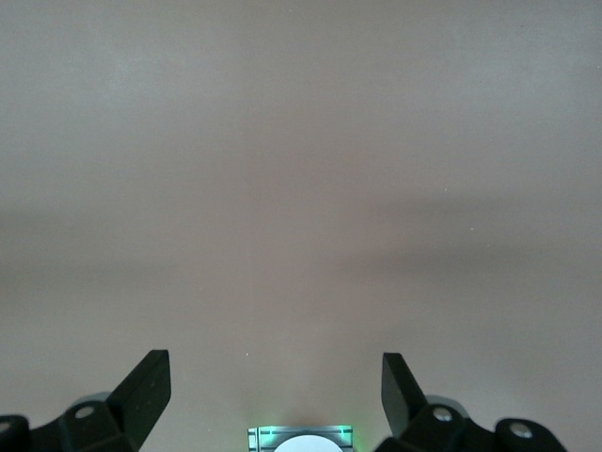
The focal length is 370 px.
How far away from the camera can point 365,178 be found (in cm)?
54.6

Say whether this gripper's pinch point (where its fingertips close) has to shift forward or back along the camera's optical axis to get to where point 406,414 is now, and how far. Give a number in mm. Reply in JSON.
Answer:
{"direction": "back", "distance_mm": 50}

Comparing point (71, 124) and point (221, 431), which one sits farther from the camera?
point (221, 431)

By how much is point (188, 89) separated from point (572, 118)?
1.823 ft

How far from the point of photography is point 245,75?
50.3 centimetres

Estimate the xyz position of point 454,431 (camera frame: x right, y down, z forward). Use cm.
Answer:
(4.1, 5.5, 9.7)

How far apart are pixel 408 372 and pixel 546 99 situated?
0.553m

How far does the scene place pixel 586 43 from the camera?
1.644 ft

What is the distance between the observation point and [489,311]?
0.612m

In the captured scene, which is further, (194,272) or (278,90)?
(194,272)

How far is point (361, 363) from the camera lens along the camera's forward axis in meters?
0.635

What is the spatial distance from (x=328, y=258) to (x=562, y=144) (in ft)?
1.280

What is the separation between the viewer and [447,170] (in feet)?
1.791

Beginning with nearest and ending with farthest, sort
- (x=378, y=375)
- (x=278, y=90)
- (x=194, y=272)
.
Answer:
(x=278, y=90), (x=194, y=272), (x=378, y=375)

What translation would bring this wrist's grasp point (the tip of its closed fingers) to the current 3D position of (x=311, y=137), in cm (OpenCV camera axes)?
(2.3, -19.1, 36.4)

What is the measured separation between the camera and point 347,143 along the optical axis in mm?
532

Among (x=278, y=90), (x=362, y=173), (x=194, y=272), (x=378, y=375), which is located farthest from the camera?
(x=378, y=375)

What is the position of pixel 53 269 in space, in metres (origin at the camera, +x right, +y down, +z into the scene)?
(-0.398, 0.067, 0.574)

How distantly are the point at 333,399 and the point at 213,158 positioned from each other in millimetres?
469

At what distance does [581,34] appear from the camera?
498mm

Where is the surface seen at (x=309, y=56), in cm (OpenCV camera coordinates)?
(0.9, -23.4, 49.8)

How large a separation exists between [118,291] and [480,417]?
68.3cm

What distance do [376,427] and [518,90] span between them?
61.5 cm

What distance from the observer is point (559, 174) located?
55.0 centimetres

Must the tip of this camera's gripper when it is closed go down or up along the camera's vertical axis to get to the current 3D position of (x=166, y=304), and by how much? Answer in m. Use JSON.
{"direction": "down", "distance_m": 0.067}

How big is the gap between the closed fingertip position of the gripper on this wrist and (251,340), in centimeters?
47.8

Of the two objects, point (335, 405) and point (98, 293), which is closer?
point (98, 293)
